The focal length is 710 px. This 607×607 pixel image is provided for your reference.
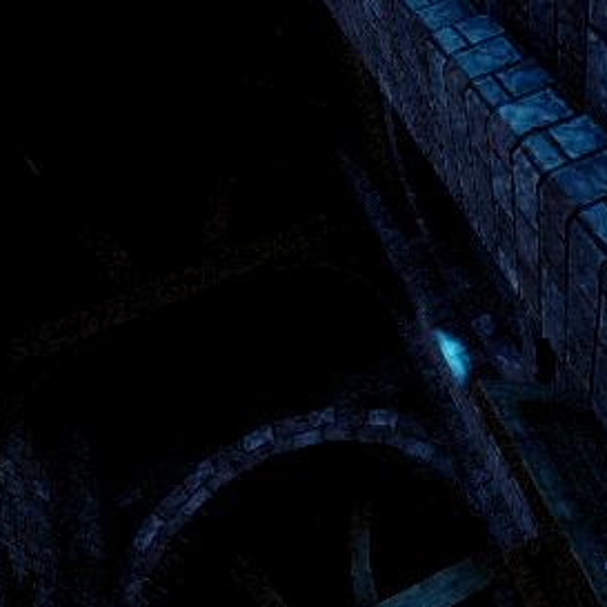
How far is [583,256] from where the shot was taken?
2.08 m

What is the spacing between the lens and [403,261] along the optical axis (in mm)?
6944

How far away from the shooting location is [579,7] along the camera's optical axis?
1.99 metres

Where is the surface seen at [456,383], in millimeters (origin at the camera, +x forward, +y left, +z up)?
(6274, -1373, -677)

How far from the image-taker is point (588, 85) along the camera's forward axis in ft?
7.09

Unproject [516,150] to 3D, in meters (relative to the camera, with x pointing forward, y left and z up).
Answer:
(2.29, -0.73, 0.52)

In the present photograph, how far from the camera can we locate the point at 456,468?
889cm

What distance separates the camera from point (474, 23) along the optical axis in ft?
8.84

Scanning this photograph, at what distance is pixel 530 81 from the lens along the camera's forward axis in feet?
7.94

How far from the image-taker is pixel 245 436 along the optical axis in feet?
32.7

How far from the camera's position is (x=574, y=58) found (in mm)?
2169

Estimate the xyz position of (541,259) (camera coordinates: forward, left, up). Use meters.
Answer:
(2.49, -0.87, 0.16)
